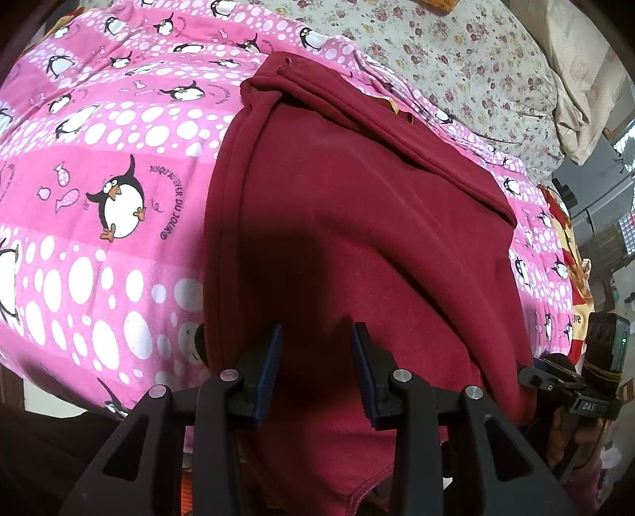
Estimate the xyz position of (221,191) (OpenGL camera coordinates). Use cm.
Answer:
(-5.3, 4.2, -12.4)

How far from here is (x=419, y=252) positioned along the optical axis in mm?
140

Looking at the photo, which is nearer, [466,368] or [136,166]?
[136,166]

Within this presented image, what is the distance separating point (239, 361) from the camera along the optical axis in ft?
0.278

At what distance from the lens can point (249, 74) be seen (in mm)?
230

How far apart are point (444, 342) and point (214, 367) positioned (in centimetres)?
14.3

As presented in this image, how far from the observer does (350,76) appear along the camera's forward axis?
13.62 inches

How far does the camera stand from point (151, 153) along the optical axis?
4.89 inches

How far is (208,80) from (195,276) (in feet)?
0.740

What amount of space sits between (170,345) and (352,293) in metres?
0.102

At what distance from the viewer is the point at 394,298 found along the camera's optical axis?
0.145 metres

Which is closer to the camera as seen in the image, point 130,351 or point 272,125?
point 130,351

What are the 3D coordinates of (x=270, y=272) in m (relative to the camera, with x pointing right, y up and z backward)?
(-0.024, -0.003, -0.124)

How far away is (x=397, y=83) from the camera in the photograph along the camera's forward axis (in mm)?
346

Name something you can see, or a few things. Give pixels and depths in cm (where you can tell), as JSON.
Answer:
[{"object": "dark red garment", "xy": [357, 238], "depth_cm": 14.2}, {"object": "flowered sheet", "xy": [456, 52]}]

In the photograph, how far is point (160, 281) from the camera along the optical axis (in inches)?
4.22

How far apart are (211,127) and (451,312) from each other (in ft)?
0.716

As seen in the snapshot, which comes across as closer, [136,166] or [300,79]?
[136,166]
